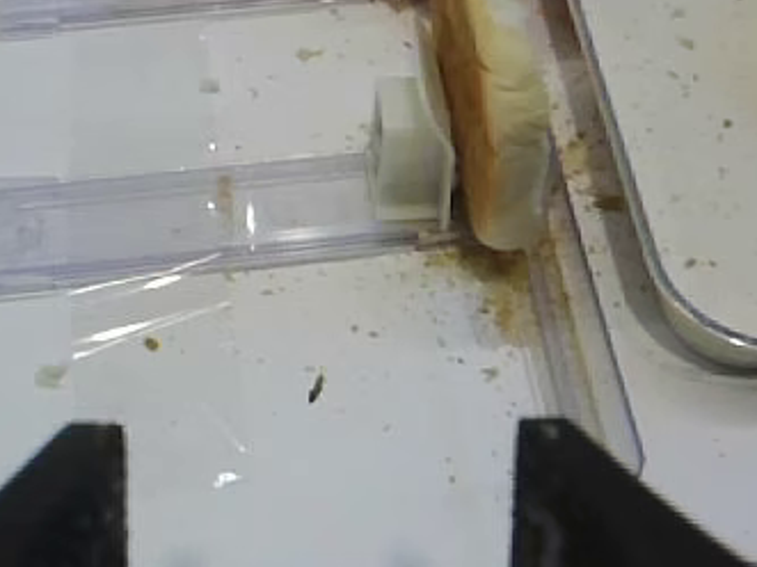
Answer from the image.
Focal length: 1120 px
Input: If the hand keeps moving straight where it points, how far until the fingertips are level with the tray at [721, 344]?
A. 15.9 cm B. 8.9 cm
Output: A. 15.9 cm
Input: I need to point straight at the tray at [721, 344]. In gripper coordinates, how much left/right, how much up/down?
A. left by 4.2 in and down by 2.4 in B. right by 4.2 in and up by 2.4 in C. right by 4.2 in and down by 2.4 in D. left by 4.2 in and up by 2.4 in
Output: C. right by 4.2 in and down by 2.4 in
